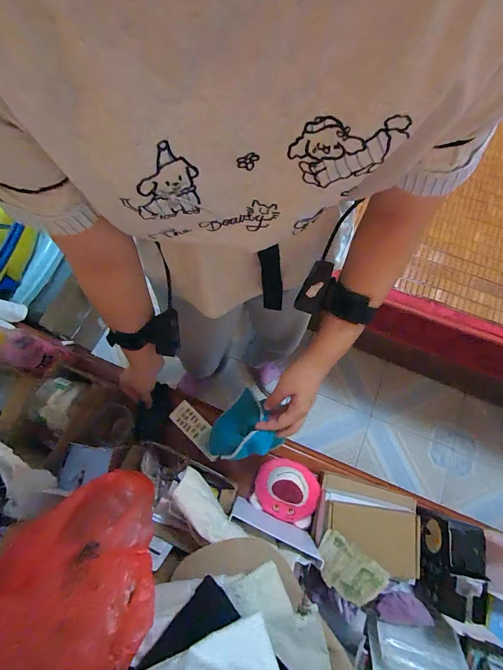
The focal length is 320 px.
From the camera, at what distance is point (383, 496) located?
58.3cm

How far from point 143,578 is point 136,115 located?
1.302 feet

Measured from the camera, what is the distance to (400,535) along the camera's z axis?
504 millimetres

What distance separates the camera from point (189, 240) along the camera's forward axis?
14.04 inches

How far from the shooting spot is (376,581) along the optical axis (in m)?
0.465

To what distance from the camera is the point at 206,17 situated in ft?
0.474

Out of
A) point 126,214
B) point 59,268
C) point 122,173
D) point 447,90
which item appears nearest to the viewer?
point 447,90

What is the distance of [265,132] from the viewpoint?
222mm

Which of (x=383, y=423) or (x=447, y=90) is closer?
(x=447, y=90)

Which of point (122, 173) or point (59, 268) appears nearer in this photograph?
point (122, 173)

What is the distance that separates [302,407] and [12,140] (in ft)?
1.254

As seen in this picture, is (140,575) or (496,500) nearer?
(140,575)

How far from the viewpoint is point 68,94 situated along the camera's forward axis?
166mm

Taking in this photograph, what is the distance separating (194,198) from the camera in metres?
0.261

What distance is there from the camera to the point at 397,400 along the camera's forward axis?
47.77 inches

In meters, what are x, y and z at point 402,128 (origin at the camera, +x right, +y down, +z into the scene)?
(0.096, -0.131, 0.204)

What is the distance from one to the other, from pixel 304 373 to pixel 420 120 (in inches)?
11.71

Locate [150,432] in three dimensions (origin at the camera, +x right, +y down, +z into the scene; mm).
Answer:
(-193, 187, 615)

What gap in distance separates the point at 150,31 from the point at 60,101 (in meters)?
0.060

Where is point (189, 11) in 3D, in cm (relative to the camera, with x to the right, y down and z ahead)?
(-2.7, -14.2, 14.1)

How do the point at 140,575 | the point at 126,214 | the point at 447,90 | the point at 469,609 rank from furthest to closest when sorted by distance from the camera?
1. the point at 469,609
2. the point at 140,575
3. the point at 126,214
4. the point at 447,90

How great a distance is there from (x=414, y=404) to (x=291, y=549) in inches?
36.89

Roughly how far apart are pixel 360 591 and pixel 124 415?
0.470 metres
